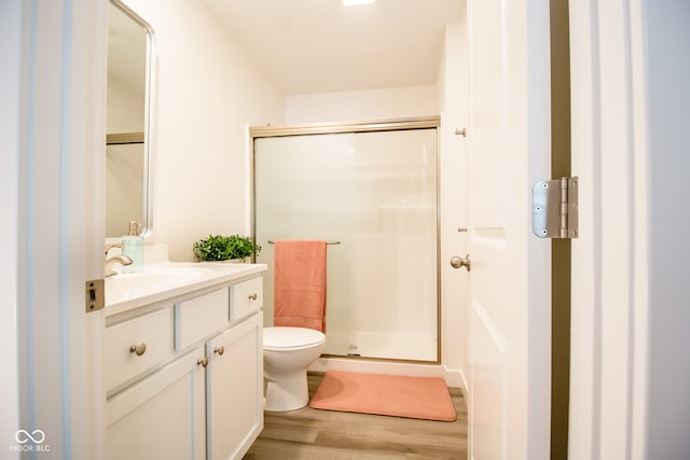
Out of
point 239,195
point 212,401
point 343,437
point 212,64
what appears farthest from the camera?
point 239,195

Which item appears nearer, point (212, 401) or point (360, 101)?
point (212, 401)

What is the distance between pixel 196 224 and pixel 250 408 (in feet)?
3.34

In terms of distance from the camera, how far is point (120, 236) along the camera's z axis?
1.26 metres

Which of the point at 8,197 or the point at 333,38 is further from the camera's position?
the point at 333,38

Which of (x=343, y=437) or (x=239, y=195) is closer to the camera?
(x=343, y=437)

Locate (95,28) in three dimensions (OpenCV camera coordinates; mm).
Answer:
(-393, -318, 467)

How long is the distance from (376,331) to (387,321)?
0.41 feet

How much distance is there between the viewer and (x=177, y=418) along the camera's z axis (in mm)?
854

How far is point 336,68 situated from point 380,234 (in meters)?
1.47

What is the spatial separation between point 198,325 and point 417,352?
182 cm

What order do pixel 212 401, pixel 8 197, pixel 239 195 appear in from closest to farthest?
pixel 8 197 < pixel 212 401 < pixel 239 195

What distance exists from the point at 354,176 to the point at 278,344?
136cm

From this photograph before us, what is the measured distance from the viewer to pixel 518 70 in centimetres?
49

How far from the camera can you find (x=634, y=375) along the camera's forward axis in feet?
1.04

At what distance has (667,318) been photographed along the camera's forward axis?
30 cm

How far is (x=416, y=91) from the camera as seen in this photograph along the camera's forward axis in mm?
2850

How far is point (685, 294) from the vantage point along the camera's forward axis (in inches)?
11.8

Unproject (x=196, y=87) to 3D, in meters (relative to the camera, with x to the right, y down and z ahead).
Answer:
(-0.86, -0.83, 1.72)

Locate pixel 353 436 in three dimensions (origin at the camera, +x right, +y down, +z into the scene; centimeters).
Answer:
(4, 104, 150)

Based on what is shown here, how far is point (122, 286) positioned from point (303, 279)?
129 centimetres

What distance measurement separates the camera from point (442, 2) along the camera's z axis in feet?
5.87

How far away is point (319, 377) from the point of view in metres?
2.13
